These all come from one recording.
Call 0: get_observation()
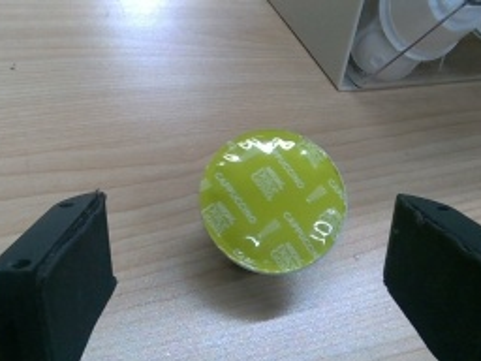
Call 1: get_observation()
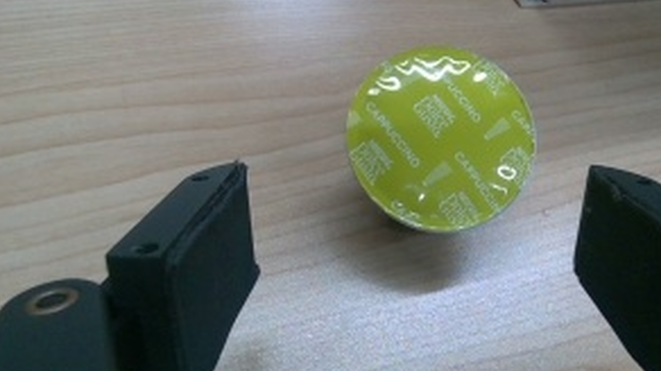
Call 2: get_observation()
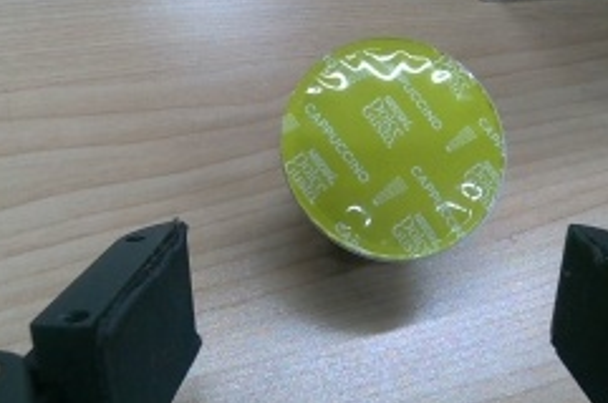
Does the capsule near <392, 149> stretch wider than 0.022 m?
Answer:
yes
